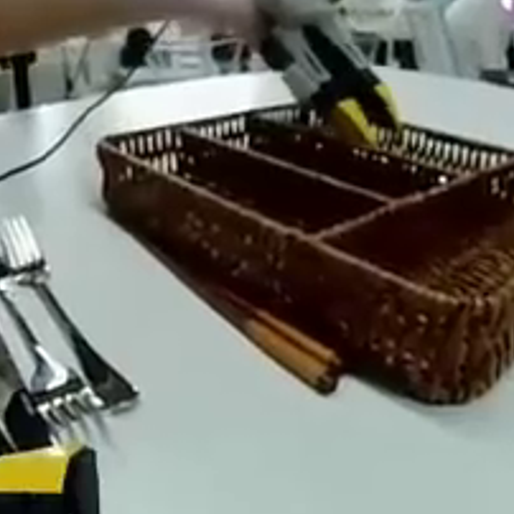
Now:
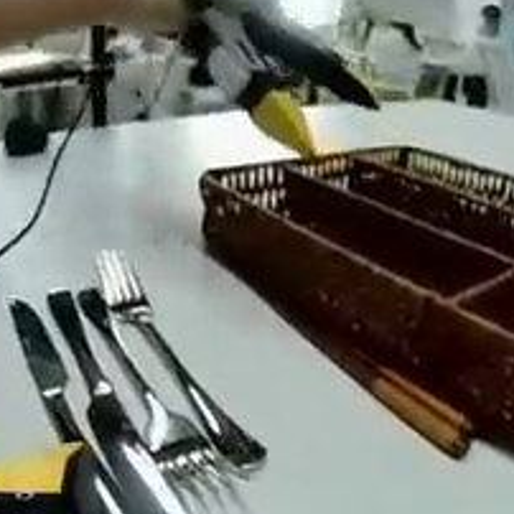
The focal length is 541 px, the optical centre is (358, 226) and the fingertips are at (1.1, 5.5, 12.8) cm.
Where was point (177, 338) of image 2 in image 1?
[67, 295]
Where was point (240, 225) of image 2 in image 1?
[134, 186]
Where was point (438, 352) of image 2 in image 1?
[307, 290]
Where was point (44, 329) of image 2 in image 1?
out of view
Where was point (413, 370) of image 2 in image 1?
[285, 309]
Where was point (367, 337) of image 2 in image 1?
[245, 281]
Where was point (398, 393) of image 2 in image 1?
[269, 332]
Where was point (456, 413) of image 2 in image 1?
[325, 349]
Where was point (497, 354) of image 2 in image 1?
[359, 287]
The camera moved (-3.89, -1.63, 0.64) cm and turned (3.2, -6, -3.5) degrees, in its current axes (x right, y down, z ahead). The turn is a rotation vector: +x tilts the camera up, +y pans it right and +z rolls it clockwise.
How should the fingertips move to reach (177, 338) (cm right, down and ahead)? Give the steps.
Match in image 1: (67, 295)
Lens distortion: too large to triangulate
Depth ≈ 29.2 cm
Right of the camera ≈ -10.4 cm
Down from the camera ≈ 6.4 cm
From the fingertips = (right, down, depth) - fingertips = (-10.4, 6.4, 29.2) - (1.1, 5.5, 12.8) = (-11.5, 0.9, 16.4) cm
Between the fingers? no
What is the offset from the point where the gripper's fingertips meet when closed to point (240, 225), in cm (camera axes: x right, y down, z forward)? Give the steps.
Match in image 1: (134, 186)
Lens distortion: too large to triangulate
Depth ≈ 37.2 cm
Right of the camera = (x - centre x) · depth / focal length = (240 - 358) · 37.2 / 541 = -8.1 cm
Down from the camera = (y - centre y) · depth / focal length = (225 - 226) · 37.2 / 541 = -0.1 cm
From the fingertips = (right, down, depth) - fingertips = (-8.1, -0.1, 37.2) - (1.1, 5.5, 12.8) = (-9.2, -5.6, 24.4) cm
Between the fingers? no
